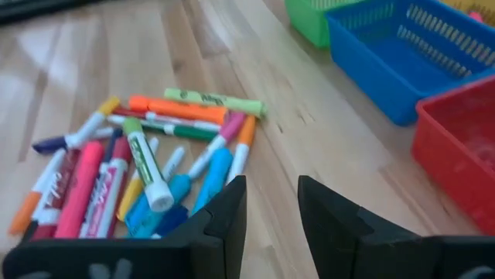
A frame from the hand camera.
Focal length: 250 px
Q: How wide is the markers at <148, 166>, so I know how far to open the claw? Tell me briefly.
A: 16mm wide.
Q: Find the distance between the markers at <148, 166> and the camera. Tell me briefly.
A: 214mm.
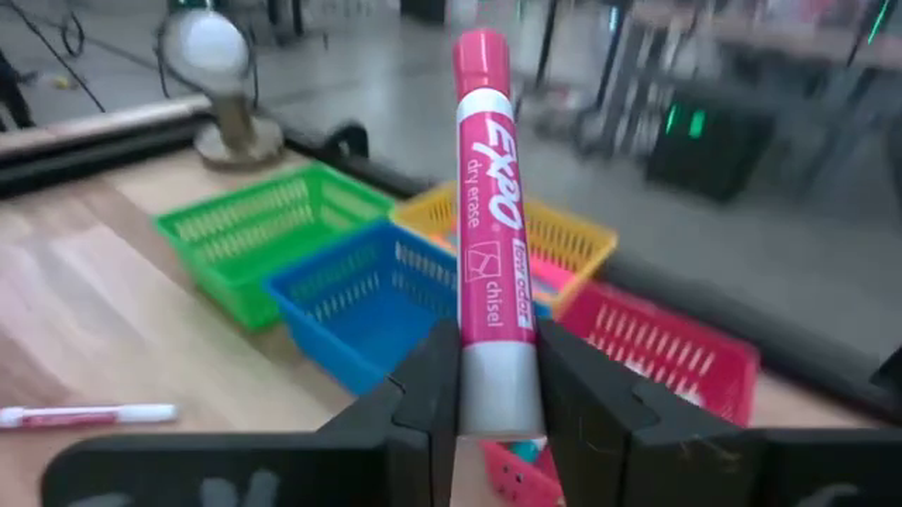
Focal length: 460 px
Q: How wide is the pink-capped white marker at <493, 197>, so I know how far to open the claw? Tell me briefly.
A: 16mm wide.
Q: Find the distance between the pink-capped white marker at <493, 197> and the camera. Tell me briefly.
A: 112mm.
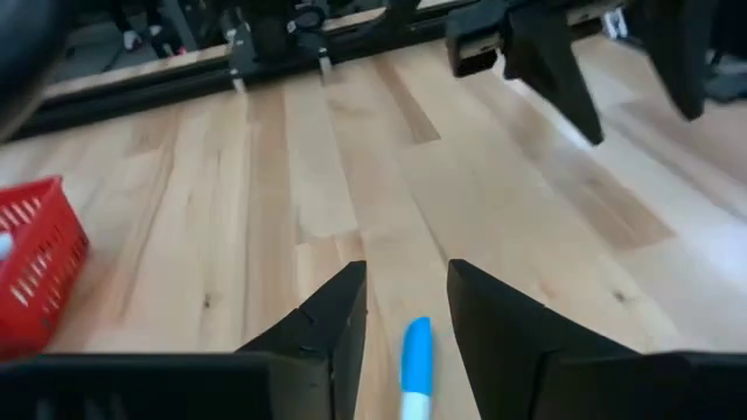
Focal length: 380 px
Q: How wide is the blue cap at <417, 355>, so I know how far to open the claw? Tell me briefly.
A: 14mm wide.
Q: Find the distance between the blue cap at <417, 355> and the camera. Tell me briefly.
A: 176mm.
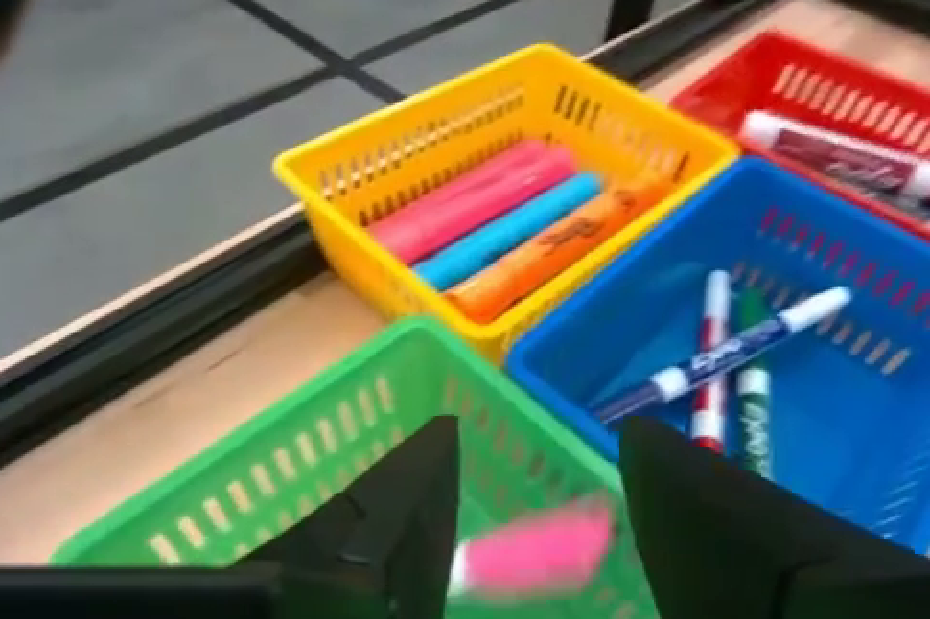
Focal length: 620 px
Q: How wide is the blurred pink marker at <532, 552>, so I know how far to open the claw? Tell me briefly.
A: 20mm wide.
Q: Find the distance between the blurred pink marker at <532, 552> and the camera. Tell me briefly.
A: 160mm.
